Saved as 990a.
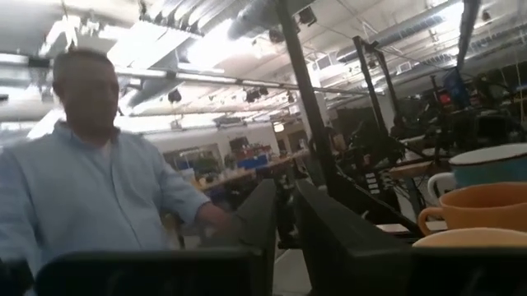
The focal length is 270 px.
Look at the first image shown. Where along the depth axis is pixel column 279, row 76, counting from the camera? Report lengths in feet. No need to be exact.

17

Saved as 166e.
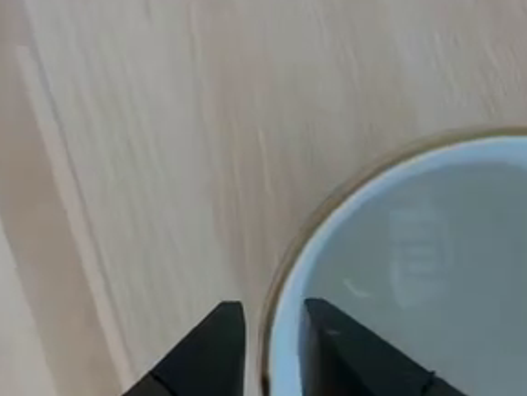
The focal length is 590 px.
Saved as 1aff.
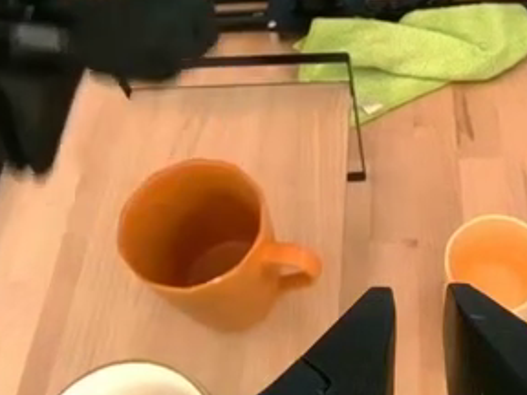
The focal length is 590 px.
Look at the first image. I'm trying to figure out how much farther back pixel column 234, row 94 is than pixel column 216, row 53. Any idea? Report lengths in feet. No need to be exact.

5

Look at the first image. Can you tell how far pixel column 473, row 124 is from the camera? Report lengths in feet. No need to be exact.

2

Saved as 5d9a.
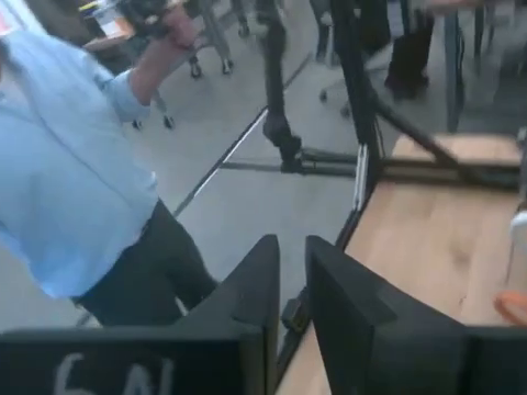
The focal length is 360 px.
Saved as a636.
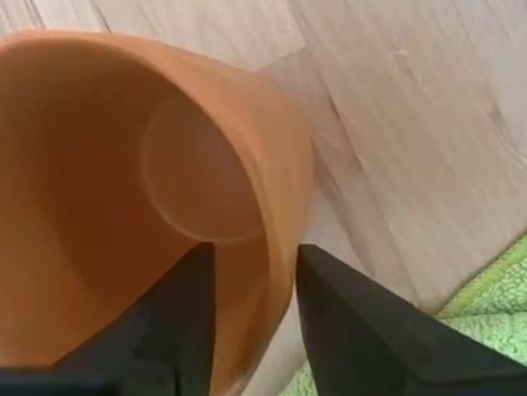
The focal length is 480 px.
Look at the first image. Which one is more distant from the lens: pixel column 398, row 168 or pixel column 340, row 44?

pixel column 340, row 44

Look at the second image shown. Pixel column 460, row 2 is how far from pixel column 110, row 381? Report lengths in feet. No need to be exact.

1

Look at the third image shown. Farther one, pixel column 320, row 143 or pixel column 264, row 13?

pixel column 264, row 13

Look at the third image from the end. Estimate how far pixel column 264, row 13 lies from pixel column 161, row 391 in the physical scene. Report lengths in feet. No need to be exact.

2

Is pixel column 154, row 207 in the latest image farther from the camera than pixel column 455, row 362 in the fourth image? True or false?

True.

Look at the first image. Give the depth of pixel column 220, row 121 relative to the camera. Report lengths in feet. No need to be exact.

17

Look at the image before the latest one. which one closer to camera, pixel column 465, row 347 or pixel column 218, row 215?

pixel column 465, row 347

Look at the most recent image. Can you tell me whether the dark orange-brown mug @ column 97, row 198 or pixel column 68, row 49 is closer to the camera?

pixel column 68, row 49

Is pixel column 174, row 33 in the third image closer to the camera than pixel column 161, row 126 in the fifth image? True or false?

False.

